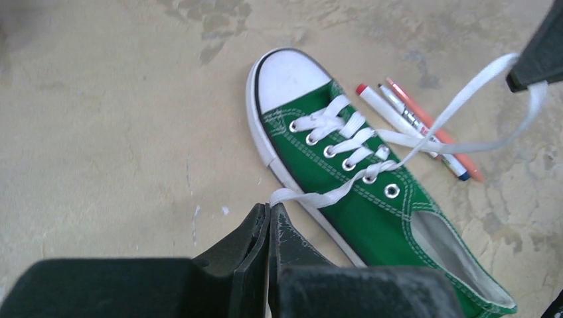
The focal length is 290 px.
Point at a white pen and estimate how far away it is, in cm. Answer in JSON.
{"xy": [370, 96], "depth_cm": 28.7}
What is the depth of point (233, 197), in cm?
23.2
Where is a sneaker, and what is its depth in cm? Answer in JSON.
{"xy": [352, 185], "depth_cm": 20.1}
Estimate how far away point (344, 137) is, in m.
0.21
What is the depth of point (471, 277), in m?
0.19
